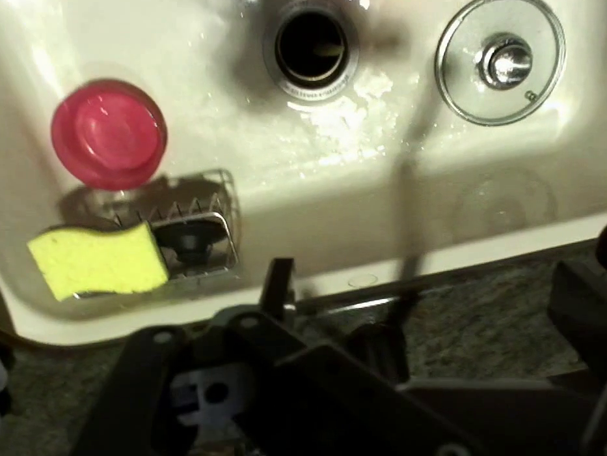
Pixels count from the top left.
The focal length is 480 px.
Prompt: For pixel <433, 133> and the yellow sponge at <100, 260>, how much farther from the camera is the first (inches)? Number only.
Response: 4.7

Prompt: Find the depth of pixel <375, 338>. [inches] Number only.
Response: 17.9

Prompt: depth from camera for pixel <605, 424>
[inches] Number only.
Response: 2.8

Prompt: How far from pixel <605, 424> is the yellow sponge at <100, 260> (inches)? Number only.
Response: 18.9

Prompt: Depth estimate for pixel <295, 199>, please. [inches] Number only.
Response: 24.8

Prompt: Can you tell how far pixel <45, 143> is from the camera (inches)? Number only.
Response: 22.6

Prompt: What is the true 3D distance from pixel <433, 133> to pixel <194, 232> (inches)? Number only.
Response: 12.7

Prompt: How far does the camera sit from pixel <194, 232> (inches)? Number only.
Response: 19.7

